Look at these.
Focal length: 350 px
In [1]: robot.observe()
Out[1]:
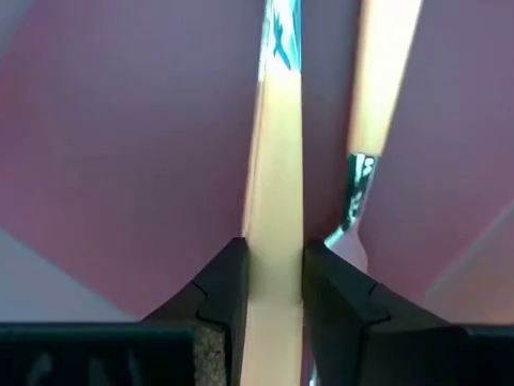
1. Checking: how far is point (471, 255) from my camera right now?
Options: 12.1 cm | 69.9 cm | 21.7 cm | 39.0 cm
12.1 cm
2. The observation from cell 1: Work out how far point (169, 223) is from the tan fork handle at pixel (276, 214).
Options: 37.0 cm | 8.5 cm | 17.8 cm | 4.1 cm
4.1 cm
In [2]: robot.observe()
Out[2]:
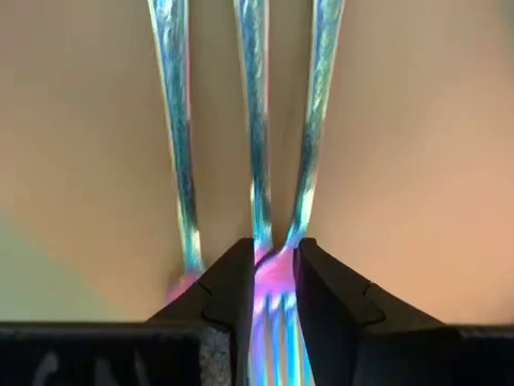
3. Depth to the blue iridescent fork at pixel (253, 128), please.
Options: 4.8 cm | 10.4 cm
10.4 cm
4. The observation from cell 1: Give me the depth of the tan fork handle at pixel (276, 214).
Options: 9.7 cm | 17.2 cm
9.7 cm
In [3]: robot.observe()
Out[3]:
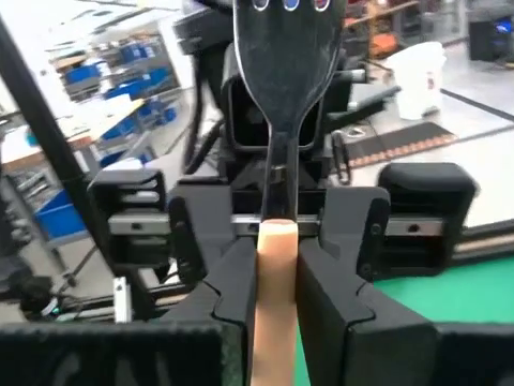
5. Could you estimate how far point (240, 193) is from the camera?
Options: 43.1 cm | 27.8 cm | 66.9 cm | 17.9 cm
17.9 cm
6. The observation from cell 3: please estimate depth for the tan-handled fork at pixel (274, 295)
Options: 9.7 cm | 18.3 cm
9.7 cm
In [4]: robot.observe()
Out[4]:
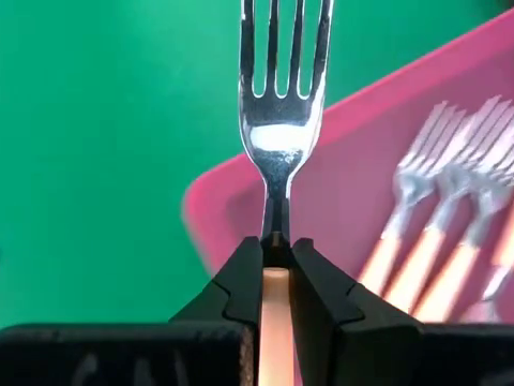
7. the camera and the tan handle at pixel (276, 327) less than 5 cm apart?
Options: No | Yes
No
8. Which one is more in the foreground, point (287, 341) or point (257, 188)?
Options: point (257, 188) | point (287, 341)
point (287, 341)
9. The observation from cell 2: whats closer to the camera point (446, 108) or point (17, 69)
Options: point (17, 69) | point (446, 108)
point (17, 69)
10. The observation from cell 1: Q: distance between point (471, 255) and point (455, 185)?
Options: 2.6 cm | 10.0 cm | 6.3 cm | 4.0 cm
2.6 cm
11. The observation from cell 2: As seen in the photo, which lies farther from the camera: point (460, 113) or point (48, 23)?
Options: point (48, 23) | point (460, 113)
point (460, 113)
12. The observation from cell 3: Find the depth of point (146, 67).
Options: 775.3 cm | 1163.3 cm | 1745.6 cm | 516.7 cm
516.7 cm
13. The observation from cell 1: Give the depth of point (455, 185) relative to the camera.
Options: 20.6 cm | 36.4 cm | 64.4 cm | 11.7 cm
11.7 cm
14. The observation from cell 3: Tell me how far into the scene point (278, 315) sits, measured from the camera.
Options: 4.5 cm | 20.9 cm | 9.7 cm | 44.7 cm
9.7 cm
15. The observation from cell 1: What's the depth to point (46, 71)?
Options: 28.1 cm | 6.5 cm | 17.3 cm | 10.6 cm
10.6 cm
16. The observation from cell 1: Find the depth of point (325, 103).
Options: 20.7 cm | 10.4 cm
10.4 cm
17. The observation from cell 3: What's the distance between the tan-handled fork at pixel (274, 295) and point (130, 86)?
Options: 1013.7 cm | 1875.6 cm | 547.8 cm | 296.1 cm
547.8 cm
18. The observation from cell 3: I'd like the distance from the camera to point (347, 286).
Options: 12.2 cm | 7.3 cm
7.3 cm
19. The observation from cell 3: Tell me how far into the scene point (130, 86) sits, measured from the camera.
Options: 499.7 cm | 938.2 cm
499.7 cm
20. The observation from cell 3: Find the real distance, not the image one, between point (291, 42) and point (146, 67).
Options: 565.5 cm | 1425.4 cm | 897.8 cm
565.5 cm
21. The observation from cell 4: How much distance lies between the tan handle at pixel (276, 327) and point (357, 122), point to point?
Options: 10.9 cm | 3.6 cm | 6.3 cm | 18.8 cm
18.8 cm
